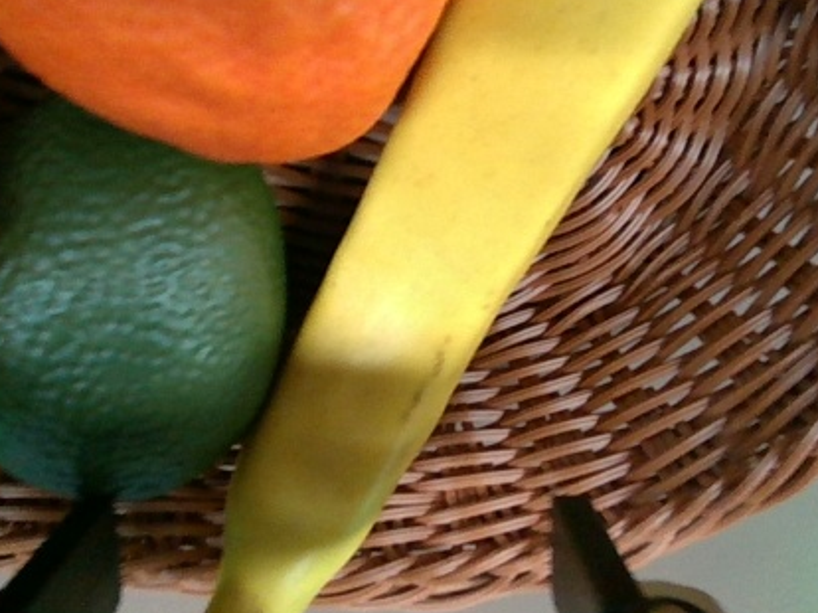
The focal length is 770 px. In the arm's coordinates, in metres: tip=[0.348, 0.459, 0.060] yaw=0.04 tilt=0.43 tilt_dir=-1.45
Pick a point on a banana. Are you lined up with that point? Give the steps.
Banana: pixel (498, 194)
Spot straight below the gripper: (335, 512)
Error right in the picture ≈ 0.032 m
Error up in the picture ≈ 0.073 m
Picture right, in the arm's axes = (cos(yaw), sin(yaw)) = (cos(0.04), sin(0.04)) = (0.999, 0.040)
Picture up, in the arm's axes = (-sin(yaw), cos(yaw)) = (-0.040, 0.999)
Move = error right × picture right + error up × picture up = 0.032 × (0.999, 0.040) + 0.073 × (-0.040, 0.999) = (0.029, 0.074) m
New position = tip + move = (0.348, 0.459) + (0.029, 0.074) = (0.377, 0.533) m
Length of the move = √(0.029² + 0.074²) = 0.079 m
Lined up (within 0.02 m)? 0.079 ≥ 0.02, so no
